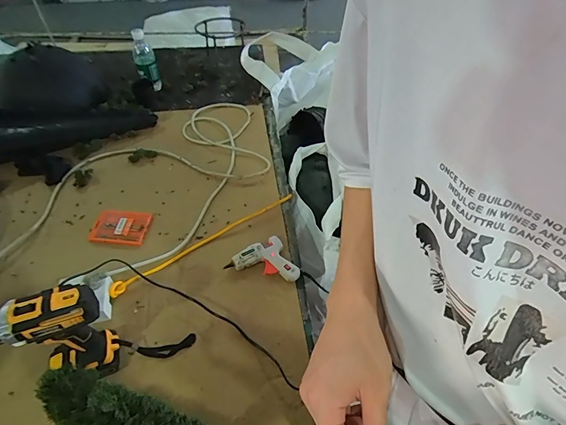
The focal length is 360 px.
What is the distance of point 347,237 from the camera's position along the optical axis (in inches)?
15.80

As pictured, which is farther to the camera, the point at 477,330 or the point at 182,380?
the point at 182,380

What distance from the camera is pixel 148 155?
3.482ft

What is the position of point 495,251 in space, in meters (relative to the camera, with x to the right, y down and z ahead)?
(0.141, 0.026, 0.240)

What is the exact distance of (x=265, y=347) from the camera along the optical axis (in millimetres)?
692

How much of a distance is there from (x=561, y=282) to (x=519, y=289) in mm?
27

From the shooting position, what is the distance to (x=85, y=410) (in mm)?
400

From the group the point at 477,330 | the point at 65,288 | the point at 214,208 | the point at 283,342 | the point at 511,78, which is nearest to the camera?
the point at 511,78

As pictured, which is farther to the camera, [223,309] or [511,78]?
[223,309]

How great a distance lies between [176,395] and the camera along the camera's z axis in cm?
63.8

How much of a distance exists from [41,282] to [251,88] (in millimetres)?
850

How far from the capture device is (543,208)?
8.44 inches

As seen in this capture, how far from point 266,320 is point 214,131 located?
2.079 feet

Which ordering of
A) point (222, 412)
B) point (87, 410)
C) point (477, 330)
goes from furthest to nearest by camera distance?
point (222, 412) > point (87, 410) > point (477, 330)

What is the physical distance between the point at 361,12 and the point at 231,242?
63.6cm

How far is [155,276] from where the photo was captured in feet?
2.556

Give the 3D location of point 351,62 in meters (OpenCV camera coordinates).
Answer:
(0.064, -0.139, 0.339)

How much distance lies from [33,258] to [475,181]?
935 millimetres

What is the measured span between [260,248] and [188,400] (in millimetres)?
319

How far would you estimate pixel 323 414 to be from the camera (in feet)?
0.971

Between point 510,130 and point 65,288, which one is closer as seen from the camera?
point 510,130

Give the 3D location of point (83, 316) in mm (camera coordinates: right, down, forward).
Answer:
(-290, 150, 535)

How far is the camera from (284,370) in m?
0.662
